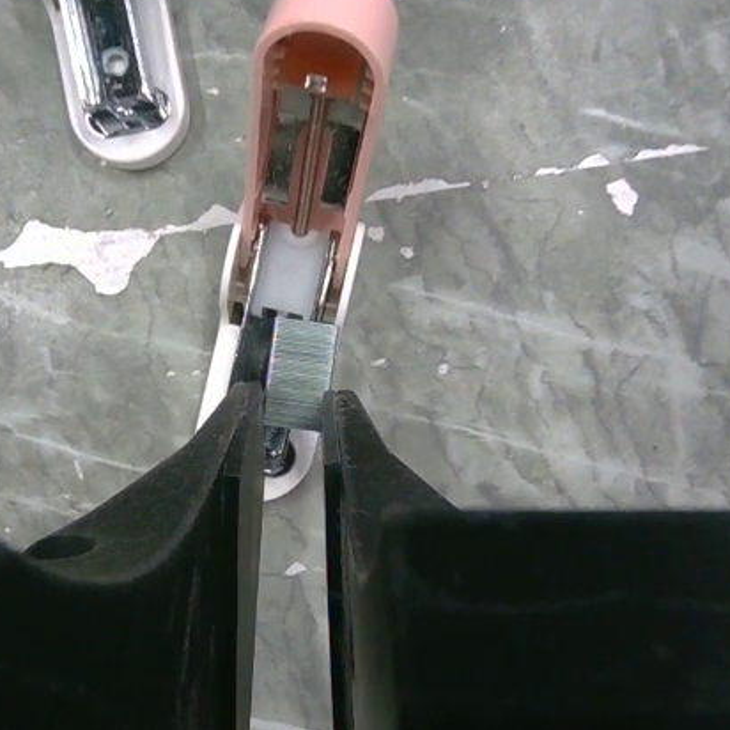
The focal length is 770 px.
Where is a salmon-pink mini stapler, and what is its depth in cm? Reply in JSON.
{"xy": [326, 46], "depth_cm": 12.1}
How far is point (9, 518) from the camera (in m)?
0.181
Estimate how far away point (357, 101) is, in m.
0.129
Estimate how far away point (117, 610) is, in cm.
4.5
